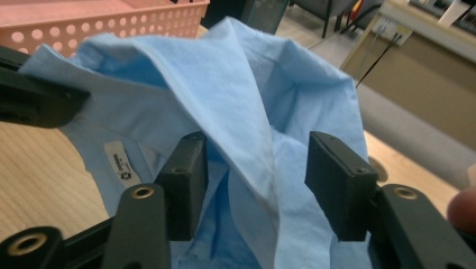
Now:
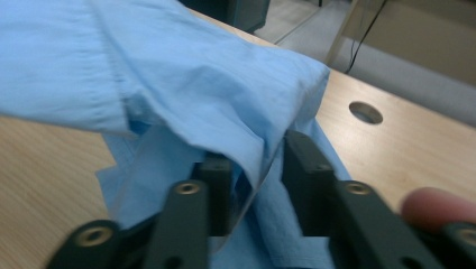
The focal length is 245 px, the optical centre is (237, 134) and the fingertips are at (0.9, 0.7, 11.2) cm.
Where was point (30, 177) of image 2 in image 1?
[31, 205]
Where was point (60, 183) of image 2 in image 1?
[63, 215]
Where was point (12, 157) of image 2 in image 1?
[14, 178]
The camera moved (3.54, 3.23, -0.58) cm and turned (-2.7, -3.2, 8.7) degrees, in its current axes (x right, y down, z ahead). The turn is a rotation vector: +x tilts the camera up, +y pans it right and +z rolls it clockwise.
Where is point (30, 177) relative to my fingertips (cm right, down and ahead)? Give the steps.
In image 1: (31, 205)
Lens distortion: small
Without the rotation = (31, 205) rotated by (2.7, 3.2, -8.7) degrees = (67, 217)
Disparity in y = 217 − 177 = 40 px
Pixels from centre = 217 − 134 = 83 px
Depth = (focal length × move down − pixels from centre × move ahead) / disparity = (245 × 3.23 − 83 × (-0.58)) / 40 = (791.35 − (-48.14)) / 40 = 839.49 / 40 = 21.0 cm
Right of the camera ≈ -17.9 cm
Down from the camera ≈ 3.8 cm
Offset = (right, down, depth) − fingertips = (-17.9, 3.8, 21.0) − (0.9, 0.7, 11.2) = (-18.8, 3.1, 9.8) cm
If I closed now, would that point be between the fingertips? no
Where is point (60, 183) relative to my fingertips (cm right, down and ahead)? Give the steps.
In image 1: (63, 215)
Lens distortion: small
Without the rotation = (63, 215) rotated by (2.7, 3.2, -8.7) degrees = (98, 223)
Disparity in y = 223 − 183 = 40 px
Pixels from centre = 223 − 134 = 89 px
Depth = (focal length × move down − pixels from centre × move ahead) / disparity = (245 × 3.23 − 89 × (-0.58)) / 40 = (791.35 − (-51.62)) / 40 = 842.97 / 40 = 21.1 cm
Right of the camera ≈ -15.4 cm
Down from the camera ≈ 4.3 cm
Offset = (right, down, depth) − fingertips = (-15.4, 4.3, 21.1) − (0.9, 0.7, 11.2) = (-16.3, 3.6, 9.9) cm
If I closed now, would that point be between the fingertips? no
